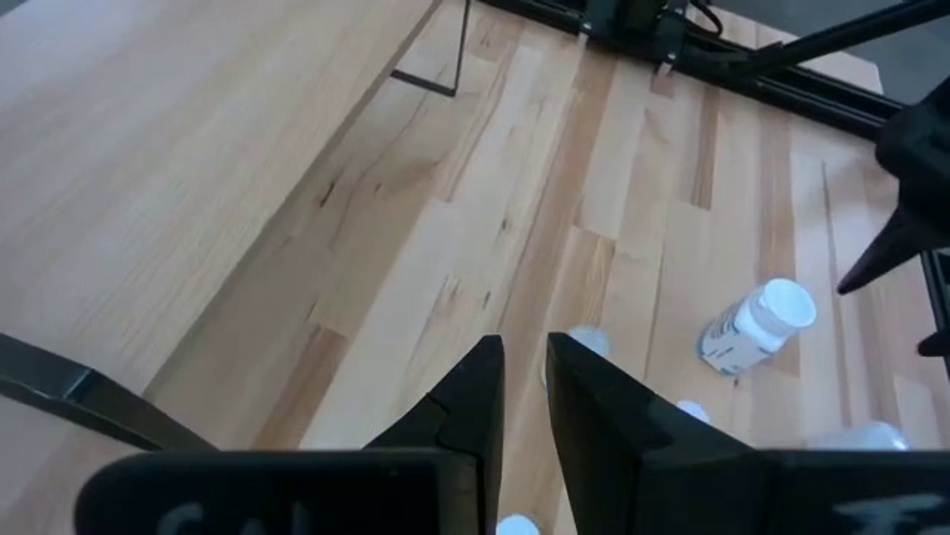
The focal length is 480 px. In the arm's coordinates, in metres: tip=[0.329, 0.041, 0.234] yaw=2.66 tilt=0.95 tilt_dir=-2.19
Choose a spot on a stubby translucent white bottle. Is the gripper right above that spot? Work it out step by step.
Stubby translucent white bottle: pixel (750, 332)
Spot straight below the gripper: (429, 507)
Offset right in the image ≈ 0.220 m
Offset up in the image ≈ 0.112 m
Image right, in the arm's axes = (cos(yaw), sin(yaw)) = (cos(2.66), sin(2.66)) = (-0.886, 0.463)
Image up, in the arm's axes = (-sin(yaw), cos(yaw)) = (-0.463, -0.886)
Move = offset right · image right + offset up · image up = 0.220 · (-0.886, 0.463) + 0.112 · (-0.463, -0.886) = (-0.247, 0.003) m
Target = tip + move = (0.329, 0.041) + (-0.247, 0.003) = (0.082, 0.044) m
Distance to move = √((-0.247)² + 0.003²) = 0.247 m
Lined up (within 0.02 m)? 0.247 ≥ 0.02, so no
